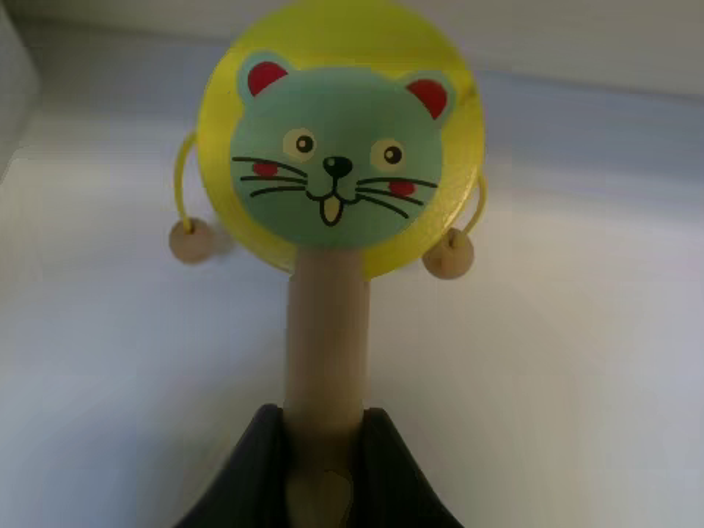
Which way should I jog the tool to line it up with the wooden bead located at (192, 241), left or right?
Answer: left
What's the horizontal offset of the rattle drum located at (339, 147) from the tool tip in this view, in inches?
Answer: 0.1 in to the right
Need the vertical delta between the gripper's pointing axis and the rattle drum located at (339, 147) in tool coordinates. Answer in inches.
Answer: 2.0 in up
